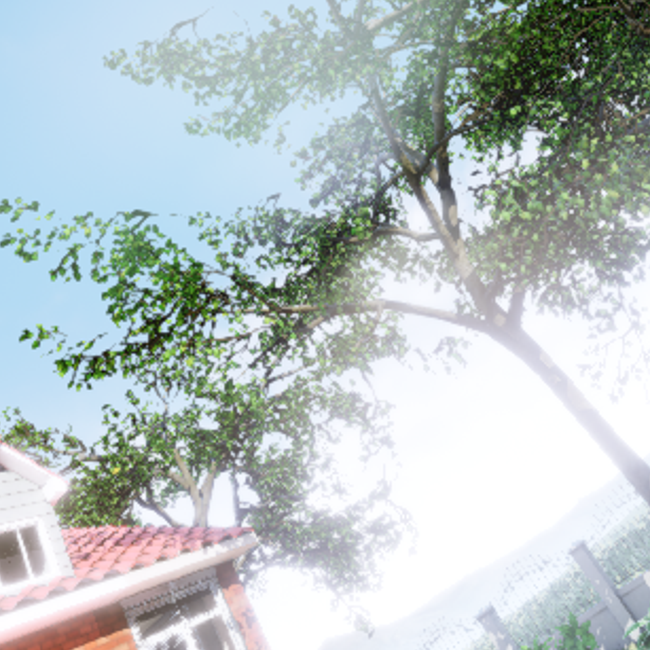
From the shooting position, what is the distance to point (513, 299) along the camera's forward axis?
54.9 ft

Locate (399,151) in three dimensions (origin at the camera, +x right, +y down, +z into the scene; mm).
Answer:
(1931, -4507, 16500)

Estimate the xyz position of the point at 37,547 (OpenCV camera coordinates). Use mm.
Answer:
(-4952, 3686, 12960)

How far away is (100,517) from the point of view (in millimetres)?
21801

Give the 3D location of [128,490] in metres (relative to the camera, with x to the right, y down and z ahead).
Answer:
(-6.08, 4.89, 22.96)

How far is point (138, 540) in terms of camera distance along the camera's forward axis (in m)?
15.3

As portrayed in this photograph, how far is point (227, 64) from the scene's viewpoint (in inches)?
589

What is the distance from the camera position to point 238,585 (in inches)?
590

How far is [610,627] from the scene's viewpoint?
17483mm

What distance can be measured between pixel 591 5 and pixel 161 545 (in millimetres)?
15376

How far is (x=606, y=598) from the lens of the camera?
57.1ft

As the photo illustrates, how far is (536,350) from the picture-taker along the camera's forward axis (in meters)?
16.3

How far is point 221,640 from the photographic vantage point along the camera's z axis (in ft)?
50.0

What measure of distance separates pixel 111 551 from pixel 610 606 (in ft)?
38.7
